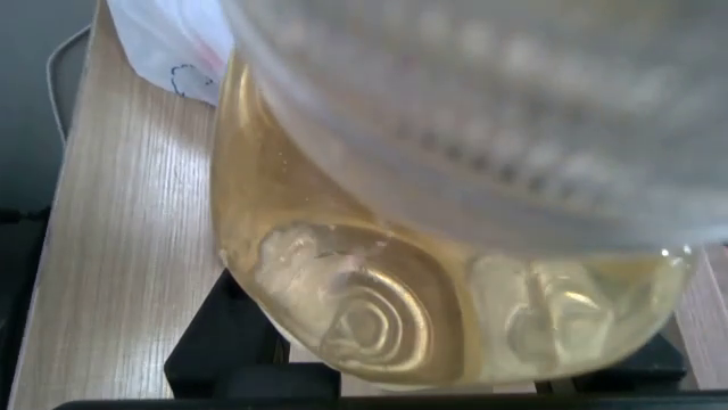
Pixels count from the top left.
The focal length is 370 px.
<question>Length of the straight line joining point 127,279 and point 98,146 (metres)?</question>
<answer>0.088 meters</answer>
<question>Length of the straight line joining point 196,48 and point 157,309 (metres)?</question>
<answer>0.178 meters</answer>
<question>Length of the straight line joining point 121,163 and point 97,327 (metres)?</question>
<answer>0.103 meters</answer>
